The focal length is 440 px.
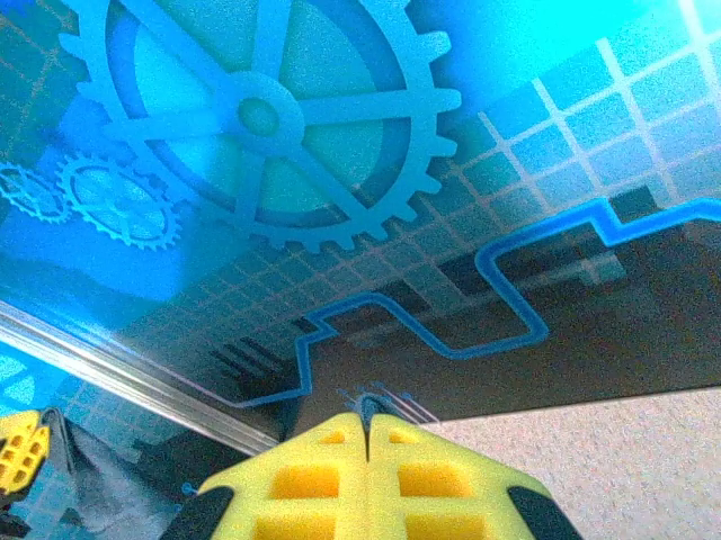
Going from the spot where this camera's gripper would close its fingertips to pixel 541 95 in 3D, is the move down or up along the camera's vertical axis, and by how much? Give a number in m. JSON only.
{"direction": "up", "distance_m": 0.144}

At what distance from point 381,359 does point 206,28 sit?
40.6 cm

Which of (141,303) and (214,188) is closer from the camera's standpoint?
(214,188)

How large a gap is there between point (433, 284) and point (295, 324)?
0.642 feet

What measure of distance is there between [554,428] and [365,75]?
472mm

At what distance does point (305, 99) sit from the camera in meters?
0.303

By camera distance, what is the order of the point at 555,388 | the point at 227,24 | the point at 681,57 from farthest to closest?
the point at 555,388, the point at 227,24, the point at 681,57

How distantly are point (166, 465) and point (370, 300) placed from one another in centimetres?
57.8

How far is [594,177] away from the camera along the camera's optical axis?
302mm

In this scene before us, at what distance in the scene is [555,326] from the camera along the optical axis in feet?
1.433

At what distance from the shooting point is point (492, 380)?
54.1cm

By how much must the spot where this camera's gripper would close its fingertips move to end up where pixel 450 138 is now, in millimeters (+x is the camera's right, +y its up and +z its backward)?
(59, 128, -210)

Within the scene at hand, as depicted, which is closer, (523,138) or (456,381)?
(523,138)

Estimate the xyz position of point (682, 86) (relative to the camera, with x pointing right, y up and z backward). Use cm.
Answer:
(18.0, 10.6, -24.6)

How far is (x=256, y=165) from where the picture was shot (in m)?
0.359

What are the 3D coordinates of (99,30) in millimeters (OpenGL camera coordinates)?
(-177, 165, -295)

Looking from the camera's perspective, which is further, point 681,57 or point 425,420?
point 425,420

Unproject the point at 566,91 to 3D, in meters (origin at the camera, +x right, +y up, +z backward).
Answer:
(0.122, 0.110, -0.262)

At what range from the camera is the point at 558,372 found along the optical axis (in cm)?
49.6

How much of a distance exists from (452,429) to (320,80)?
523mm

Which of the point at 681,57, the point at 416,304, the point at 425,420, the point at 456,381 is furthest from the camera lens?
the point at 425,420

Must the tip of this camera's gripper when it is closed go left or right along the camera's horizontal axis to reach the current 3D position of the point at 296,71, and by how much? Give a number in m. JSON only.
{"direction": "left", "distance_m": 0.044}

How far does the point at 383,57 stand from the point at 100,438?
762 millimetres

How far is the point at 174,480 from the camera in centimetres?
79.1

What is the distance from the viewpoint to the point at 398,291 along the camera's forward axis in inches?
17.65

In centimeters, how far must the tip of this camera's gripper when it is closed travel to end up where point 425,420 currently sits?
61.5

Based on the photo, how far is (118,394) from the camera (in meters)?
0.769
